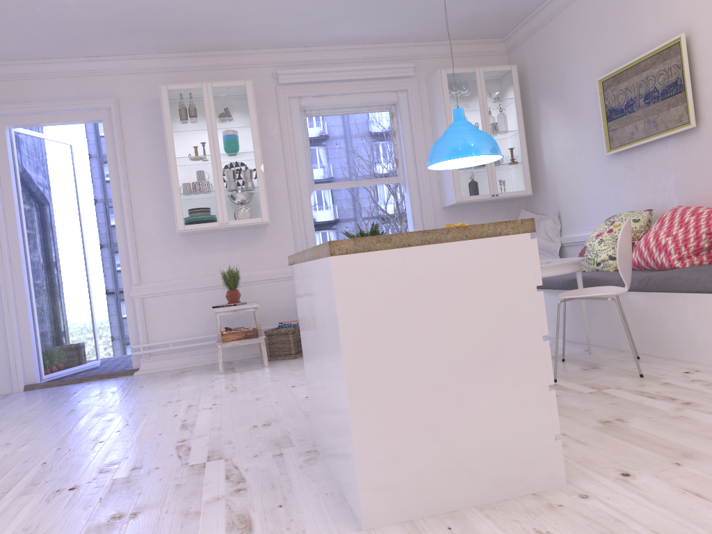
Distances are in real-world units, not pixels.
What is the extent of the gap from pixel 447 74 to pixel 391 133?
2.71 ft

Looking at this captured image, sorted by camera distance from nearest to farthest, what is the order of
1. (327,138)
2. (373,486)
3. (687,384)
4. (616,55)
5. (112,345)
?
(373,486) → (687,384) → (616,55) → (327,138) → (112,345)

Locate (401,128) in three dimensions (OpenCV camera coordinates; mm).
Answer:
(467, -1423, 6325)

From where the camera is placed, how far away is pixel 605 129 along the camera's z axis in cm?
500

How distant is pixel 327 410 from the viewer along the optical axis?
223 cm

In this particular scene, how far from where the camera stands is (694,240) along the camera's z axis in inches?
151

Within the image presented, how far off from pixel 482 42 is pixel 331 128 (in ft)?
6.01

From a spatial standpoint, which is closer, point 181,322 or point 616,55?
point 616,55

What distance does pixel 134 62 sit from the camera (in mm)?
5737

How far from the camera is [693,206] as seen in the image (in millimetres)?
4264

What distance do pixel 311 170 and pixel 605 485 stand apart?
189 inches

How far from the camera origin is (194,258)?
19.1ft

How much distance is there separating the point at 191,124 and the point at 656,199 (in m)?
3.88

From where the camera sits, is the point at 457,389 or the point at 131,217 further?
the point at 131,217

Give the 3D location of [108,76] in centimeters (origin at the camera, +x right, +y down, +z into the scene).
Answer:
(-229, -177, 571)

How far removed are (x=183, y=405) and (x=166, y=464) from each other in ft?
4.23

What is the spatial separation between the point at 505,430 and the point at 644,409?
1095 mm

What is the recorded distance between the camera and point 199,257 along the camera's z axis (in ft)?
19.2

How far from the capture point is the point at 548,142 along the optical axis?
19.6 feet

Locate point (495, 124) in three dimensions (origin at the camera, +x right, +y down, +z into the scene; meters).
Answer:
(1.37, -1.41, 6.08)

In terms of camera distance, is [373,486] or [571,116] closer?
[373,486]

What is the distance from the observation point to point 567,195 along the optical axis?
576 centimetres

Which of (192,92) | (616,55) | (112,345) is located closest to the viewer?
(616,55)
